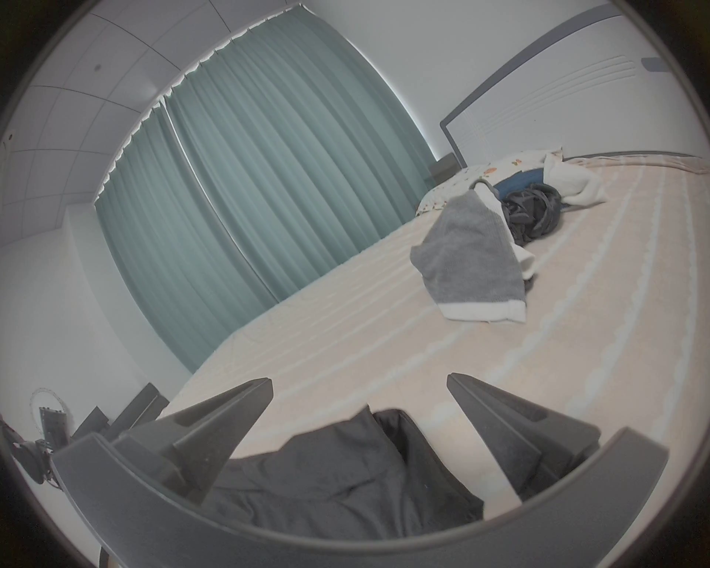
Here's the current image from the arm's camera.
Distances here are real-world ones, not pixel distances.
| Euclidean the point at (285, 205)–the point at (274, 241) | 0.29 m |
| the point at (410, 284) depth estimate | 0.40 m |
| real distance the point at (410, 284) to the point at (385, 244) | 0.54 m |
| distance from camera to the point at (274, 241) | 1.42 m |
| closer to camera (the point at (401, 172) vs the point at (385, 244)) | the point at (385, 244) |
